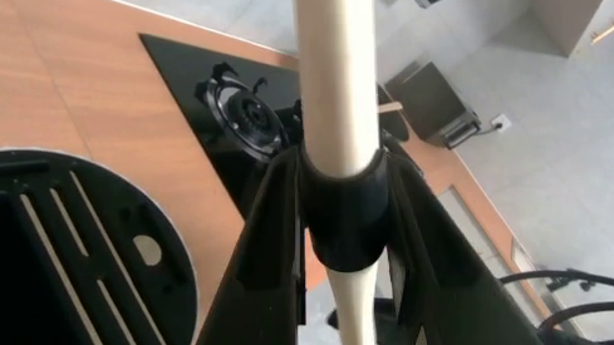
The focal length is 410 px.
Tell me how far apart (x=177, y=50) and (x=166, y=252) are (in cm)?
61.8

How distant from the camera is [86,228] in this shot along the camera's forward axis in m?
0.203

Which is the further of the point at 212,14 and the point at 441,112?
the point at 441,112

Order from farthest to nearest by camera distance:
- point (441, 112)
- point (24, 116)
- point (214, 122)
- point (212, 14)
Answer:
point (441, 112)
point (212, 14)
point (214, 122)
point (24, 116)

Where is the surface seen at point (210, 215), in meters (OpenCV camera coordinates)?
(-0.141, 0.062, 0.594)

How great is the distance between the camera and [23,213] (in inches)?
7.28

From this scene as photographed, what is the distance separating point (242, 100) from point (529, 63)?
1739mm

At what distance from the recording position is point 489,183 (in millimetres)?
2054

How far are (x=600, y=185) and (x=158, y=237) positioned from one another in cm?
216.6

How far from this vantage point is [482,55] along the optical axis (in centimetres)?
206.9

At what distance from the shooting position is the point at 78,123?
19.61 inches

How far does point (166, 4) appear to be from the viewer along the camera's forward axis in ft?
2.736

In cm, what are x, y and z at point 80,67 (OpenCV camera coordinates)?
(-30.8, -14.4, 55.5)

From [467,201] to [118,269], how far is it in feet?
5.601

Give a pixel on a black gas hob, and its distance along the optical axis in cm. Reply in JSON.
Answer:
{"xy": [236, 112], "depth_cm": 76.9}

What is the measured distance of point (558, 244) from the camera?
6.302 feet

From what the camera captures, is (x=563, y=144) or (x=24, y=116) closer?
(x=24, y=116)

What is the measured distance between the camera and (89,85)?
548mm
